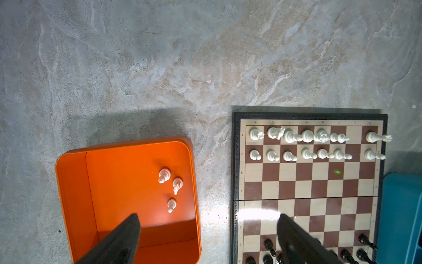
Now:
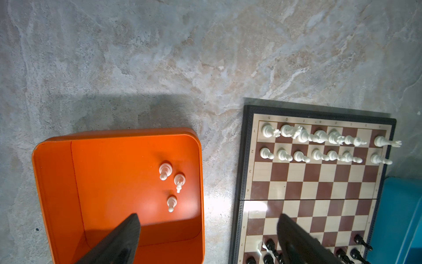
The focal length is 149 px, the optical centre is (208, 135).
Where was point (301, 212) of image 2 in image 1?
[297, 211]
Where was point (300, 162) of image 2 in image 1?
[290, 162]
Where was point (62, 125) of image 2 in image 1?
[79, 140]
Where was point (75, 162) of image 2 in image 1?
[89, 171]
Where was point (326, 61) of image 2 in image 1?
[307, 66]
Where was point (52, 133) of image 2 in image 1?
[71, 147]
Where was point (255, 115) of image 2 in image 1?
[242, 120]
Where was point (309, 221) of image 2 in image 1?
[307, 220]
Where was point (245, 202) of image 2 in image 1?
[240, 203]
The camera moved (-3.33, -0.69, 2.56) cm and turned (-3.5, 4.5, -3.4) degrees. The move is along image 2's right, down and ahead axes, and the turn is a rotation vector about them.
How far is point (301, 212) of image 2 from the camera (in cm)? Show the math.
In image 1: (297, 211)
Lens distortion: small, but non-square pixels can throw off triangulation
Depth ≈ 26.8 cm
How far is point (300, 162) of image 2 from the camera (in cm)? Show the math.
In image 1: (290, 162)
Lens distortion: small
Without the rotation = (290, 162) rotated by (3.5, -4.5, 3.4) degrees = (273, 156)
Shift in x = 273 − 300 = -27 px
Pixels from centre = 273 − 208 = 65 px
Depth = (focal length × move right − pixels from centre × move ahead) ÷ shift = (149 × (-3.33) − 65 × 2.56) ÷ (-27) = (-496.17 − 166.4) ÷ (-27) = -662.57 ÷ (-27) = 24.5 cm
